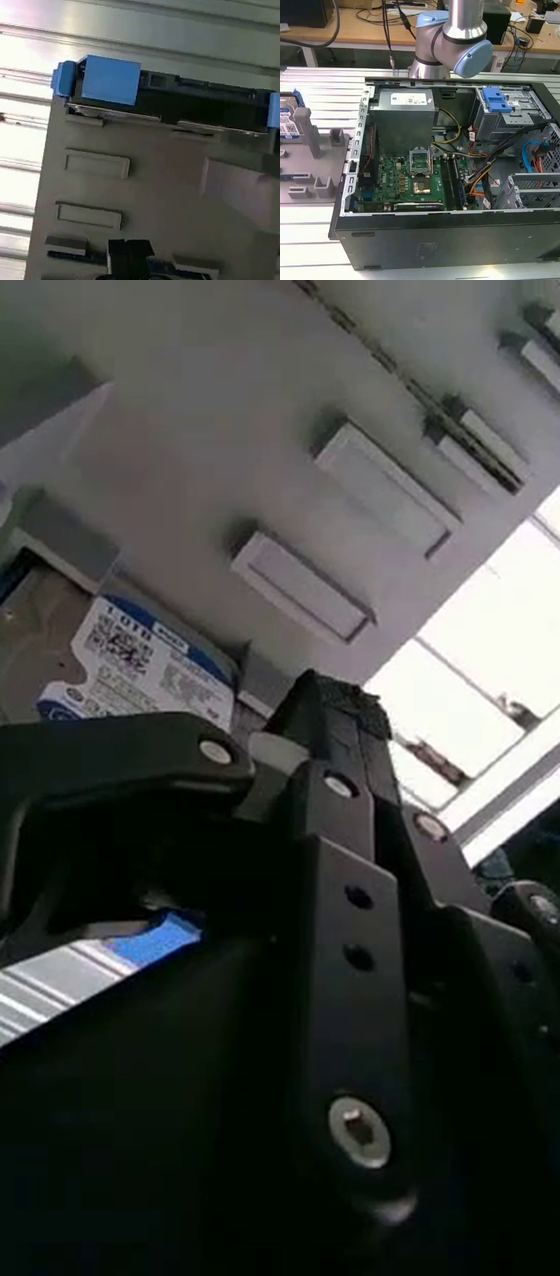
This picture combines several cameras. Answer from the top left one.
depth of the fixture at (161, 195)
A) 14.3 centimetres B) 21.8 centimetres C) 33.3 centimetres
C) 33.3 centimetres
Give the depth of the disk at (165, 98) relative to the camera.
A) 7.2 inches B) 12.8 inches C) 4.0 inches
A) 7.2 inches
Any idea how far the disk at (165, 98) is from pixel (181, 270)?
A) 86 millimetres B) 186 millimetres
B) 186 millimetres
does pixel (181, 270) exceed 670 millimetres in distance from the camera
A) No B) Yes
A) No
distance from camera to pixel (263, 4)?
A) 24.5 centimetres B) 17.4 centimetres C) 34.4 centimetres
C) 34.4 centimetres
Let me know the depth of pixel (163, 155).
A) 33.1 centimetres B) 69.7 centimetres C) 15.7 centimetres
A) 33.1 centimetres
